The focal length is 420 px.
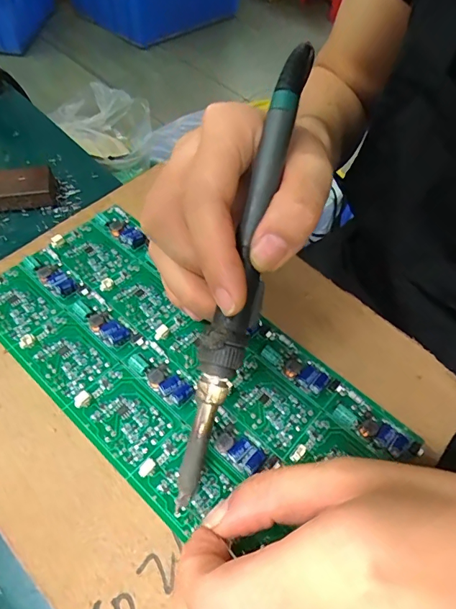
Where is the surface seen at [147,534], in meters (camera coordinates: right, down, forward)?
(-0.035, 0.099, 0.180)

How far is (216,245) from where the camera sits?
0.515 ft

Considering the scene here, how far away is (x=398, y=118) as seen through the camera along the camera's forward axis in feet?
0.839

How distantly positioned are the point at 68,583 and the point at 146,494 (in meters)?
0.044

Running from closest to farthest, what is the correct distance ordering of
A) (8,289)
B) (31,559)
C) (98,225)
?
(31,559) < (8,289) < (98,225)

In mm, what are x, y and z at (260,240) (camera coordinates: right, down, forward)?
(13, -25, 164)

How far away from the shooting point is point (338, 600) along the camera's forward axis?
0.341 feet

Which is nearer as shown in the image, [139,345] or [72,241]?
[139,345]

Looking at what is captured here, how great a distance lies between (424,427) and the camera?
21.6cm

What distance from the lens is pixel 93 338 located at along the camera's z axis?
0.217 meters

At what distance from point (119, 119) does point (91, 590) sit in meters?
0.846

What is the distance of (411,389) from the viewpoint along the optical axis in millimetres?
227

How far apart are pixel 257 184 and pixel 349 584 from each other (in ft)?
0.454

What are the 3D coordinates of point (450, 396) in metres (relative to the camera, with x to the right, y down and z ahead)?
(0.119, 0.049, 0.224)

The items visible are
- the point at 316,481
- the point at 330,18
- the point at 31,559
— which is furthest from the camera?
the point at 330,18

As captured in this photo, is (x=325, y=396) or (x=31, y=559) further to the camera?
(x=325, y=396)

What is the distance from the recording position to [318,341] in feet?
0.796

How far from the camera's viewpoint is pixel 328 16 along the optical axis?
2.385 meters

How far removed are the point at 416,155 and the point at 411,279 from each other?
0.099m

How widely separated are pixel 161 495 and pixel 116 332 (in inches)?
3.16

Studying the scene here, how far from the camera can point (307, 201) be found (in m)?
0.158

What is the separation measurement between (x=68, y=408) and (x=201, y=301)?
8.2 cm

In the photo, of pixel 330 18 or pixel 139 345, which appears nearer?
pixel 139 345
